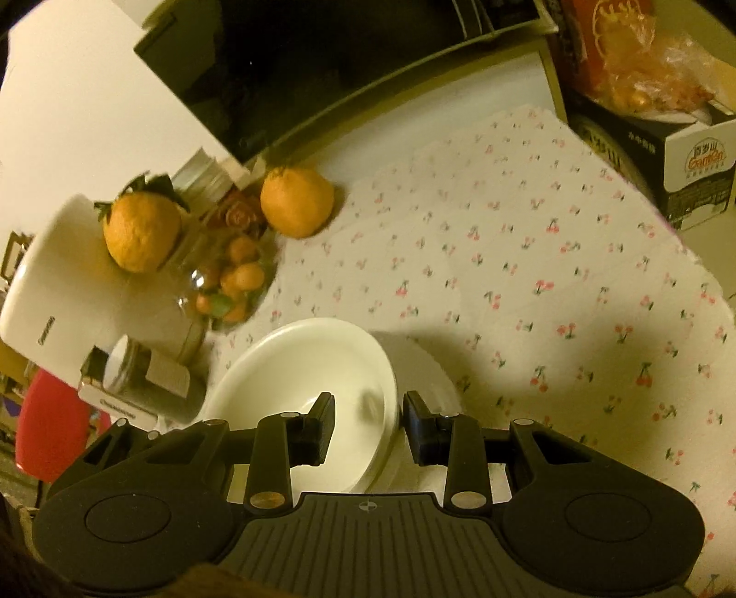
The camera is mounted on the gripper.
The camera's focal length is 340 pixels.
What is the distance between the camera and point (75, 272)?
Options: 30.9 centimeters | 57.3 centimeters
30.9 centimeters
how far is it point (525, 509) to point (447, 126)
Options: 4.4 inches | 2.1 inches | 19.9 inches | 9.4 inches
19.9 inches
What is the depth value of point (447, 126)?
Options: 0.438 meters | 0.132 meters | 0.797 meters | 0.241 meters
0.438 meters
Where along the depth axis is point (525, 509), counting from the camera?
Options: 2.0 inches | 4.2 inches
2.0 inches
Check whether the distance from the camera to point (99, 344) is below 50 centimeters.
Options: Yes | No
Yes
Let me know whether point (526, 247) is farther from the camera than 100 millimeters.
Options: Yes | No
Yes
